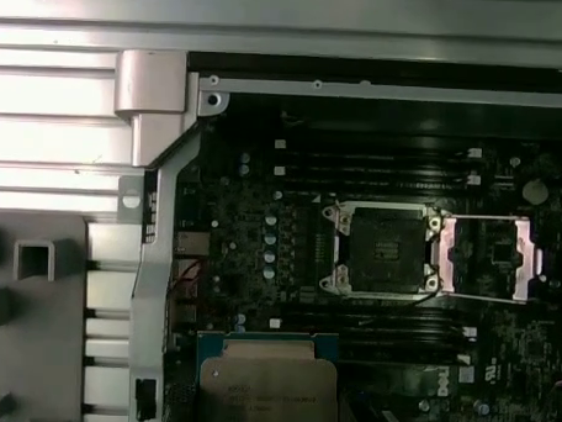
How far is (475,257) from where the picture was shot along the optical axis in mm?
397

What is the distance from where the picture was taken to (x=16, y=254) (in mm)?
343

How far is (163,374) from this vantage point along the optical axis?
0.753 ft

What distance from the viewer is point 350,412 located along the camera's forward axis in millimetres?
137

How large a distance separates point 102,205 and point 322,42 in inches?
8.93

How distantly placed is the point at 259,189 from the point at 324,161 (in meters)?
0.06

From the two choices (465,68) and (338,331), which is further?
(338,331)

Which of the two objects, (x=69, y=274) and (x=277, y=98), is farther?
(x=69, y=274)

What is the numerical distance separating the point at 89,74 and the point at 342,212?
0.773 ft

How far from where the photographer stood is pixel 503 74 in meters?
0.24

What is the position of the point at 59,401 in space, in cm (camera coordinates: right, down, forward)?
(-18.1, 15.6, 38.3)

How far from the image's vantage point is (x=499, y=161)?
39.8cm

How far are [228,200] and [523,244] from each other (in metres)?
0.21

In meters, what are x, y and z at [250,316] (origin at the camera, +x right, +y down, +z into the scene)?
(-0.024, 0.082, 0.380)

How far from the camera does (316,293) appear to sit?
1.265 ft

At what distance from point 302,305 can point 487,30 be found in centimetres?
27.6

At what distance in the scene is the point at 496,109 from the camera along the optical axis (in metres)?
0.26

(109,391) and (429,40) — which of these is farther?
(429,40)

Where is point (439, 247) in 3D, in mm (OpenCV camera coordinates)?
(120, 28, 386)

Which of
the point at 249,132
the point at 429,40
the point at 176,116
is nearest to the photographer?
the point at 176,116

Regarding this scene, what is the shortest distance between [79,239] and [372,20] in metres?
0.30

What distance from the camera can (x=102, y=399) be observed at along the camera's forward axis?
1.287 feet

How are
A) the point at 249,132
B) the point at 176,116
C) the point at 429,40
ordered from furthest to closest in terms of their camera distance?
1. the point at 429,40
2. the point at 249,132
3. the point at 176,116
